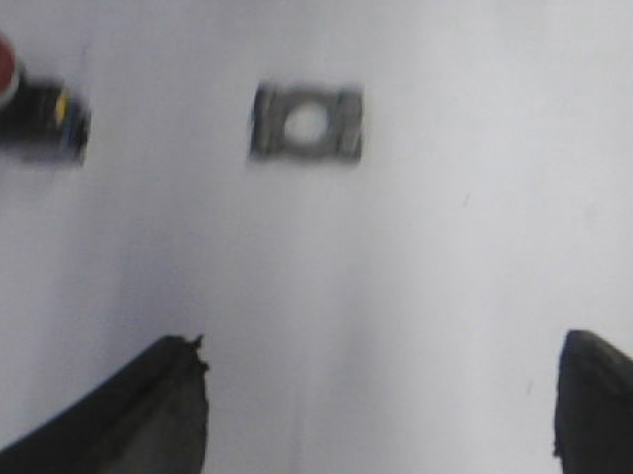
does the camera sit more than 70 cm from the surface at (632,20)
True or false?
false

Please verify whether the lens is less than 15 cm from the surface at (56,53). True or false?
false

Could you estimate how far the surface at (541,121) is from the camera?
32.6 cm

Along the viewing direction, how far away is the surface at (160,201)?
34.1 cm

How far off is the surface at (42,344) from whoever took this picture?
32.7 cm

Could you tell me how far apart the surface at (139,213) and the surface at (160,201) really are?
1.2 cm

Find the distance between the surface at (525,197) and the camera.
31.5 cm

